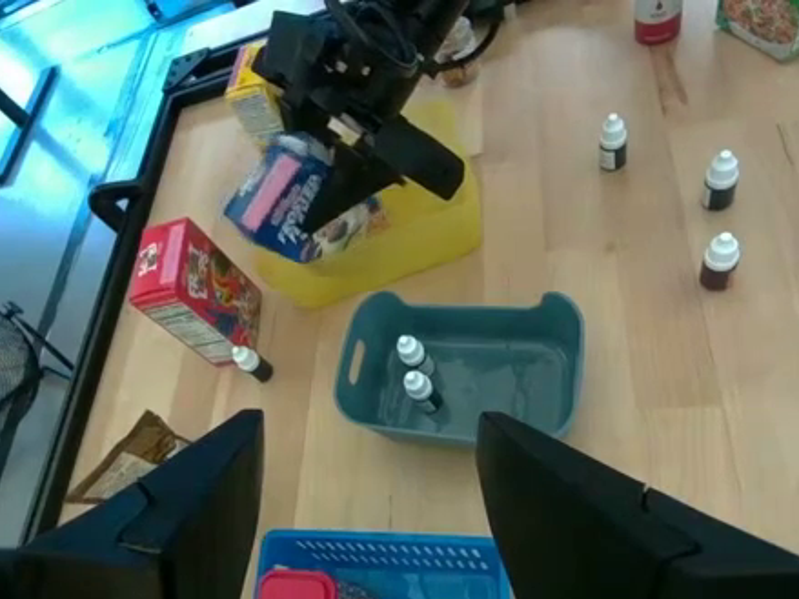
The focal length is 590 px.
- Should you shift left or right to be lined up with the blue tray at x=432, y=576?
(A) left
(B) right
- B
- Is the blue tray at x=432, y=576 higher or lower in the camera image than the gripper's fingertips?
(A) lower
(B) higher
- A
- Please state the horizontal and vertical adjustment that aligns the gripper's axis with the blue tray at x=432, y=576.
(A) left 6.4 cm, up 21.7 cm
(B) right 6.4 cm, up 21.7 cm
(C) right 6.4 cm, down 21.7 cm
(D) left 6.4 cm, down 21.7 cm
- C
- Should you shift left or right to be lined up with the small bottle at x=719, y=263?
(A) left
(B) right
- B
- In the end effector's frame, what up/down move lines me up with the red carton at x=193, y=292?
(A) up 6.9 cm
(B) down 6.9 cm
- B
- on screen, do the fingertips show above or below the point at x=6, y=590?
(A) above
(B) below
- A
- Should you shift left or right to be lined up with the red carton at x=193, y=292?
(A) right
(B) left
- B
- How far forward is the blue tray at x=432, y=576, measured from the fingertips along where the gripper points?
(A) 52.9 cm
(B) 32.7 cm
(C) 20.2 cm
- C
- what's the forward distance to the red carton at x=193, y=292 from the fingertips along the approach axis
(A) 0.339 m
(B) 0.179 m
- A
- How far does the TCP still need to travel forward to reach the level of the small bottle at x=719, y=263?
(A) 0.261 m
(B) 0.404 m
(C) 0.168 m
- A
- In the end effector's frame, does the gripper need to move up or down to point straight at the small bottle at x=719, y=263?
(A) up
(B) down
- B
